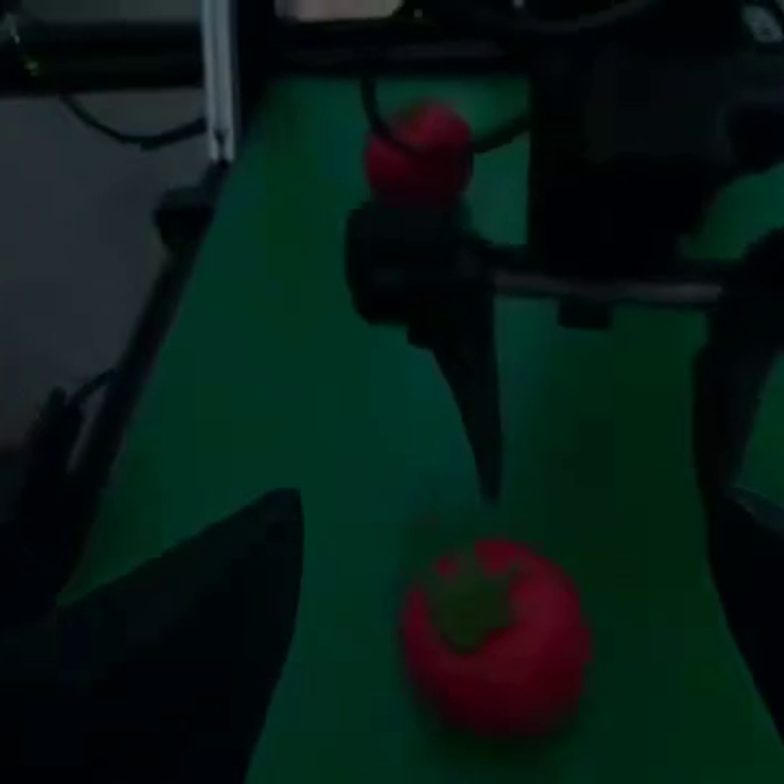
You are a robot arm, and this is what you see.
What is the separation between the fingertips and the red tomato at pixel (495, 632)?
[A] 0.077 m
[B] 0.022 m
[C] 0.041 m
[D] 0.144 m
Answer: D
